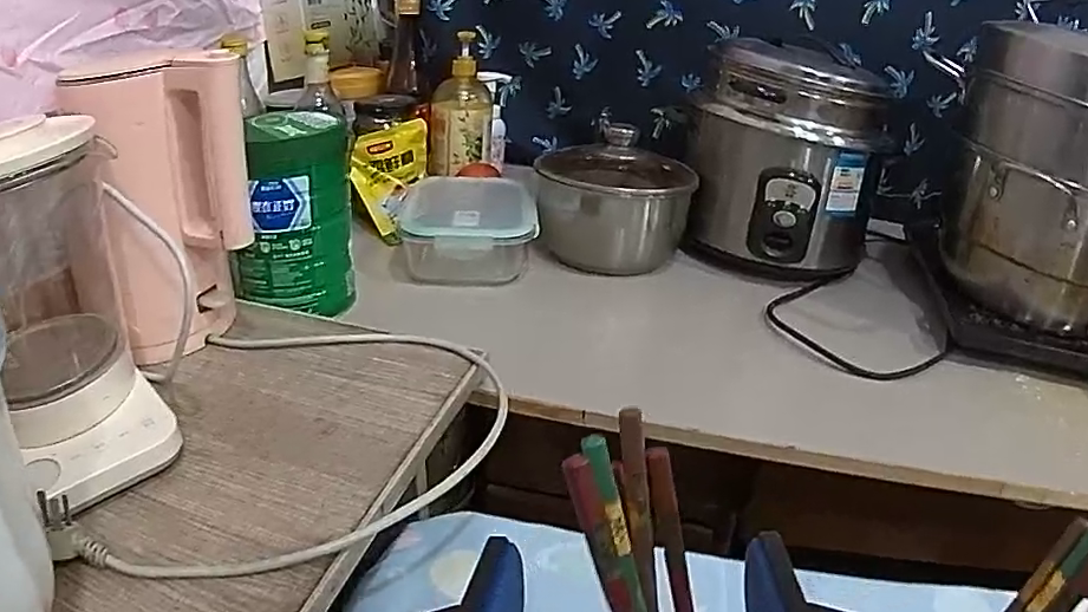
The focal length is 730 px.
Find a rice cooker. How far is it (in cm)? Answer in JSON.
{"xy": [789, 142], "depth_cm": 75.4}
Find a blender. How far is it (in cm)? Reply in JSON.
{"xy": [47, 238], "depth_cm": 34.6}
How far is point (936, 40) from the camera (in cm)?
90.2
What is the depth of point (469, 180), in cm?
84.7
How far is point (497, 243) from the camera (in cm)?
71.7
